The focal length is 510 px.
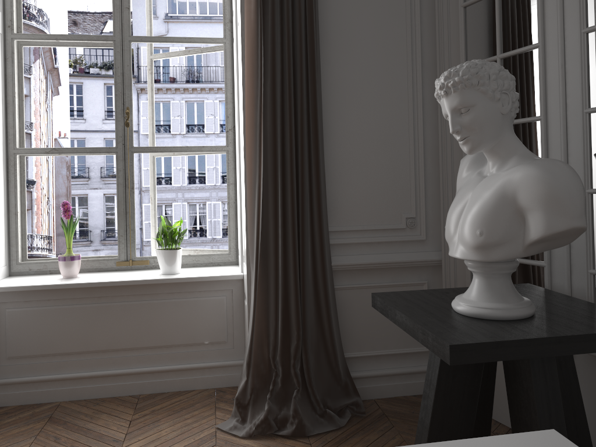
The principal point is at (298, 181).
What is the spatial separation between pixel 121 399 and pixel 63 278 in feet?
2.63

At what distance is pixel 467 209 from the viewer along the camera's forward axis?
1.82 metres

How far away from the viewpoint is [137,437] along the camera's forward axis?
2533 mm

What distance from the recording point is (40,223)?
19.2 ft

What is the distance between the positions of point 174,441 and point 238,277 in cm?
96

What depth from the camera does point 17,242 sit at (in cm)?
327

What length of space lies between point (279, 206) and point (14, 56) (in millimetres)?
2025

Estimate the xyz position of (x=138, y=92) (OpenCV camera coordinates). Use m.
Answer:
(-1.92, -1.07, 6.18)

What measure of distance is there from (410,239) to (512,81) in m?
1.34

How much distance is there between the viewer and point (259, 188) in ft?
8.86

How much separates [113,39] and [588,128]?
2.81m

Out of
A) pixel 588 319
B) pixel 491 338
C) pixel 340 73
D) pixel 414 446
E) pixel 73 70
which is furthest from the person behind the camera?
pixel 73 70

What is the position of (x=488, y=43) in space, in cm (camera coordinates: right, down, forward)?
(97, -71, 262)

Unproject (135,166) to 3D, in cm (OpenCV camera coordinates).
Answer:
(-195, -18, 616)

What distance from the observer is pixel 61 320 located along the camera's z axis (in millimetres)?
3013

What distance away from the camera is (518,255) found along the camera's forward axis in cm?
171

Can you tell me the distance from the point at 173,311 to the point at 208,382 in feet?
1.58

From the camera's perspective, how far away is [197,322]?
10.3 feet

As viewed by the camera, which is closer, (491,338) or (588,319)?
(491,338)

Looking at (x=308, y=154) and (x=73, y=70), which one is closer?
(x=308, y=154)

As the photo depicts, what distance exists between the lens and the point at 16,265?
326 centimetres

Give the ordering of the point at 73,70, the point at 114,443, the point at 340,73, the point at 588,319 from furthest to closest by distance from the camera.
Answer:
the point at 73,70 → the point at 340,73 → the point at 114,443 → the point at 588,319

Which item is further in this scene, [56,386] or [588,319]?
[56,386]
